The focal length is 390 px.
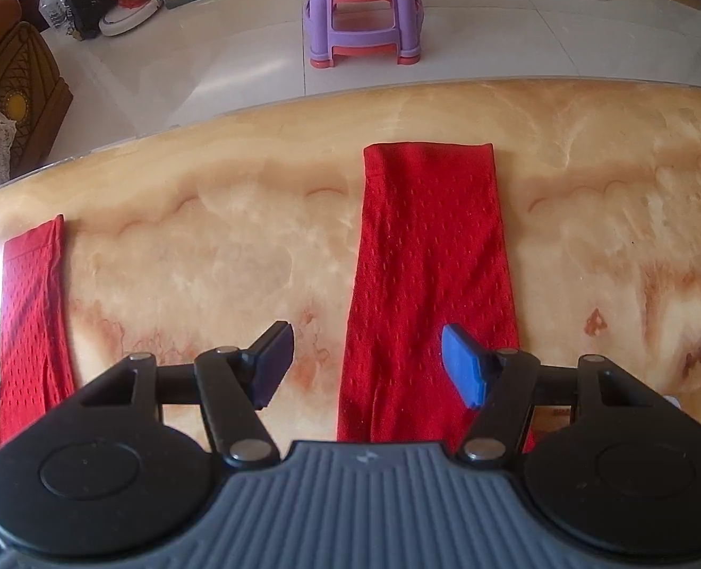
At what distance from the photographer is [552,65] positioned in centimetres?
93.7

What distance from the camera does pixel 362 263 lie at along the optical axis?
258 mm

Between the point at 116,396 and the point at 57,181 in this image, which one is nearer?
the point at 116,396

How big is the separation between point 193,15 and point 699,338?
1.61 metres

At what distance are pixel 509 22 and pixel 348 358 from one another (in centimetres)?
127.3

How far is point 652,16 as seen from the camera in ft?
3.35

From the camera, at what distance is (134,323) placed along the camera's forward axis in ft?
0.86

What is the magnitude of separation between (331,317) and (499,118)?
210mm

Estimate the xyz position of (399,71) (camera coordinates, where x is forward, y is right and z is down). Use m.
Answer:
(0.945, 0.127, -0.567)

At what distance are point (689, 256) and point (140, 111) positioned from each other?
1282 millimetres

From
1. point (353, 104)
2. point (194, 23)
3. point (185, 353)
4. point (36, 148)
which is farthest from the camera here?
point (194, 23)

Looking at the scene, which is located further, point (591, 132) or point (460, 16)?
point (460, 16)

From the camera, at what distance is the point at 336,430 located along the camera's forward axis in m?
0.22

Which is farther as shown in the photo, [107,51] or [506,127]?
[107,51]

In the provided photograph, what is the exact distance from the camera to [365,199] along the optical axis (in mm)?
273

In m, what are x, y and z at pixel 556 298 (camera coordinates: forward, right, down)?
(0.244, 0.140, 0.012)

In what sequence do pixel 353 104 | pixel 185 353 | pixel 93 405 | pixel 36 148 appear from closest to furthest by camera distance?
pixel 93 405, pixel 185 353, pixel 353 104, pixel 36 148

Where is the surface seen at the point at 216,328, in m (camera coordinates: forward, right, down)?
(0.258, -0.091, 0.031)

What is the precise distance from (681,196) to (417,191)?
9.83 inches

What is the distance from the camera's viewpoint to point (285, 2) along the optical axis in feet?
3.57

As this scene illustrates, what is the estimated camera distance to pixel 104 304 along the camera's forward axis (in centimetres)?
27.0

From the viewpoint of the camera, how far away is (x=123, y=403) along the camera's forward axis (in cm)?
7.4

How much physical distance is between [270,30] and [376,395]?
3.968 feet
